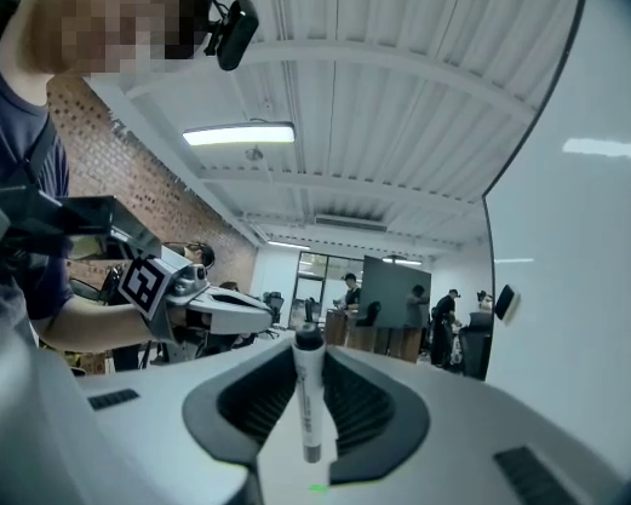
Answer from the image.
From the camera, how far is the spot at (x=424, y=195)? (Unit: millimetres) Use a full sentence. The distance from the camera to the spot at (x=424, y=195) is 2514 mm.
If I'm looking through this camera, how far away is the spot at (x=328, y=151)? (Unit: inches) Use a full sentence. The spot at (x=328, y=151) sits 82.7 in from the camera.
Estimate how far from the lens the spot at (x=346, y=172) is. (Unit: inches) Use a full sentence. Looking through the camera, the spot at (x=346, y=172) is about 96.1 in away.
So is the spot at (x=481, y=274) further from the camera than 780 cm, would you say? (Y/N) N
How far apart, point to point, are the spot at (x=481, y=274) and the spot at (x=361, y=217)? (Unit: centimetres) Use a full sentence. distance from the spot at (x=481, y=274) to the spot at (x=361, y=217) is roughly 309.9 cm
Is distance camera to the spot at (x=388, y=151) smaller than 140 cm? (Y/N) N
